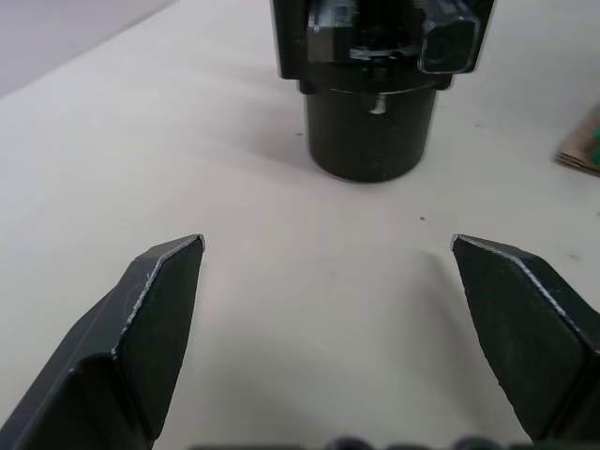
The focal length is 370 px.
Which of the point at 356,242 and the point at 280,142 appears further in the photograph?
the point at 280,142

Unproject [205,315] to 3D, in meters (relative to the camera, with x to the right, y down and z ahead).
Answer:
(-0.026, 0.025, 0.102)

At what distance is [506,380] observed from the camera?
0.074 m

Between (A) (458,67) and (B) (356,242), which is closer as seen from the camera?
(A) (458,67)

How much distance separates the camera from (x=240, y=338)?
98 mm

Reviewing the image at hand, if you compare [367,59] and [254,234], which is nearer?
[367,59]

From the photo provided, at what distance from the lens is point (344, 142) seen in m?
0.128

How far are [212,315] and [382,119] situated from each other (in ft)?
0.257

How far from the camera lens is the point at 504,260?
0.076 metres

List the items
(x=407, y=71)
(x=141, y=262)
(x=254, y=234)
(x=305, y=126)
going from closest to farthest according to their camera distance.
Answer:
1. (x=141, y=262)
2. (x=407, y=71)
3. (x=254, y=234)
4. (x=305, y=126)

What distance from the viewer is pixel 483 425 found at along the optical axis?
7.9 centimetres

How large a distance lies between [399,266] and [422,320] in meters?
0.018

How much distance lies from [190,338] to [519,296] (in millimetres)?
77

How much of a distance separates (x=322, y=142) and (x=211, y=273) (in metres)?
0.061

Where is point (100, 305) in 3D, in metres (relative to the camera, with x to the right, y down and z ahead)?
(-0.035, 0.014, 0.064)

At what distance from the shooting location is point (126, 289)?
6.7 centimetres

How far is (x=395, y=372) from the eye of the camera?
0.301 ft

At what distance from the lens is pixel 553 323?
62mm

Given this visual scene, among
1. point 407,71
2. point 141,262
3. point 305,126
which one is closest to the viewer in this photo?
point 141,262

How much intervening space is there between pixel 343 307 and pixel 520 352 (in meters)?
0.046

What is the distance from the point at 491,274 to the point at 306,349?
49 mm

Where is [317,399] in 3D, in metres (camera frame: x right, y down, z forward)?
(0.004, 0.043, 0.089)

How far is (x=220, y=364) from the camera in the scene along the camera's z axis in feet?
0.300
